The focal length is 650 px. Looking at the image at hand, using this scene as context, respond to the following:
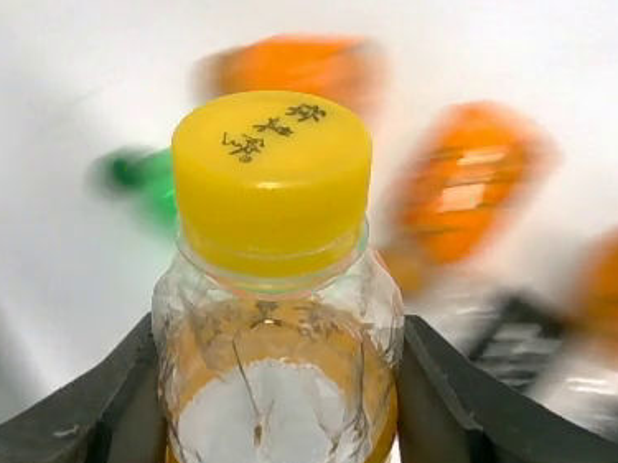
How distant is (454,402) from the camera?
0.303 feet

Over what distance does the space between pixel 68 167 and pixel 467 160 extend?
0.971 feet

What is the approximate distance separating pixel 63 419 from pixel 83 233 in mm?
394

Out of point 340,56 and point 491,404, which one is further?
point 340,56

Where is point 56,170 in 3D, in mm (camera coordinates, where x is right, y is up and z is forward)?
(-191, 46, 485)

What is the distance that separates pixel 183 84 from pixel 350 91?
0.146m

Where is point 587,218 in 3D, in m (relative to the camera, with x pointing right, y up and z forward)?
(0.173, 0.008, 0.405)

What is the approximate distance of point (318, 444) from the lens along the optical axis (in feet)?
0.348

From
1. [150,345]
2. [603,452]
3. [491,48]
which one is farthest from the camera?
[491,48]

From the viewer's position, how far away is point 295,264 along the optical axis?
0.313ft

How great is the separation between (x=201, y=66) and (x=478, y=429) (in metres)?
0.461

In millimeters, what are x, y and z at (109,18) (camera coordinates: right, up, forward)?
(-169, 180, 541)

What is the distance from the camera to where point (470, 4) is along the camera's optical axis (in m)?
0.488

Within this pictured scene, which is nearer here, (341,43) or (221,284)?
(221,284)

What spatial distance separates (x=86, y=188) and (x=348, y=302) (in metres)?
0.406

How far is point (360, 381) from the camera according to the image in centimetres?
10.9

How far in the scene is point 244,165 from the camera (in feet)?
0.298

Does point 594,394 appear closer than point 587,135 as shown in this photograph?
Yes

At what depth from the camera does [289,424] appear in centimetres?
10.4

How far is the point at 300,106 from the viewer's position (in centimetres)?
10.5

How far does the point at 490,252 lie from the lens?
0.406m

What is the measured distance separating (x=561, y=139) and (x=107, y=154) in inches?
12.67

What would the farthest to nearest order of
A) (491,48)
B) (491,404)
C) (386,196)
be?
(491,48) → (386,196) → (491,404)
